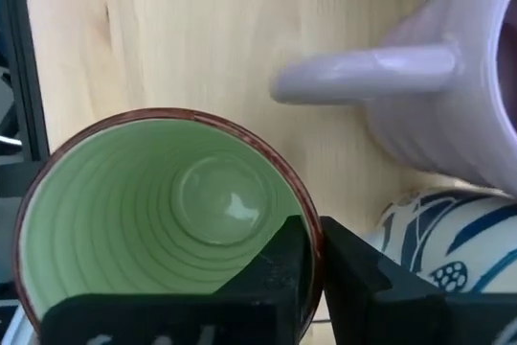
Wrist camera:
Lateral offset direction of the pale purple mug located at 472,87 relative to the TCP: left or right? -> right
